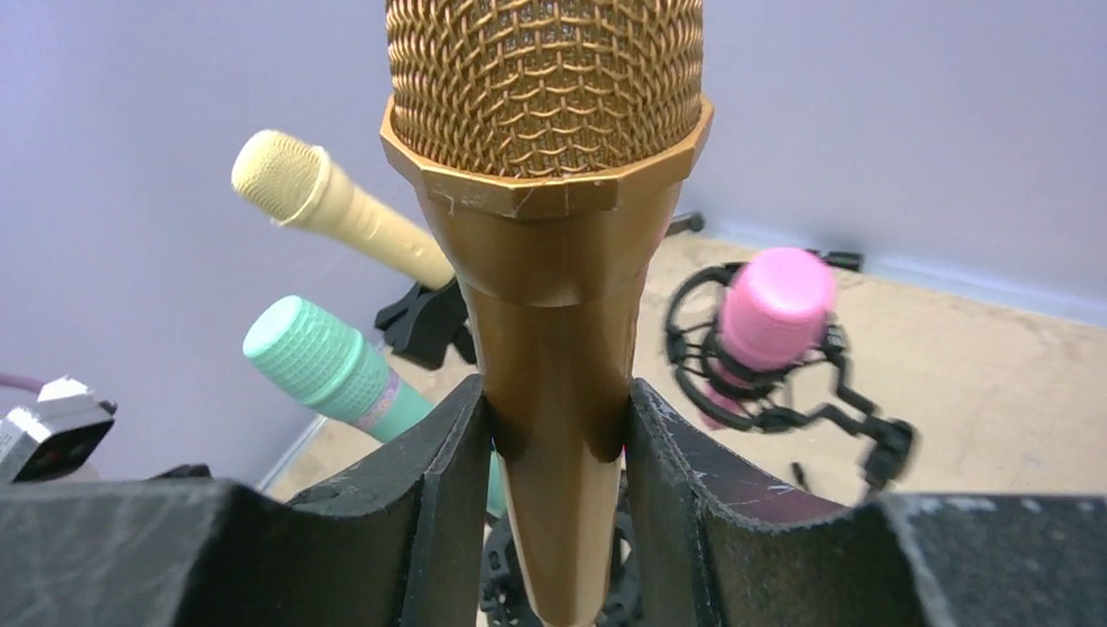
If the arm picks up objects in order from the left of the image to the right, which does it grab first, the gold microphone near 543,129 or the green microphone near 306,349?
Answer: the green microphone
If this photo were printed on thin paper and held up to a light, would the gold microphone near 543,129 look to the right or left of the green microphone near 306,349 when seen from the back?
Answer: left
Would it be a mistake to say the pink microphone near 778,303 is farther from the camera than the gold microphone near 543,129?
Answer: no
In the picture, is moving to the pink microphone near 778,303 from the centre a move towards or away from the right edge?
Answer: towards
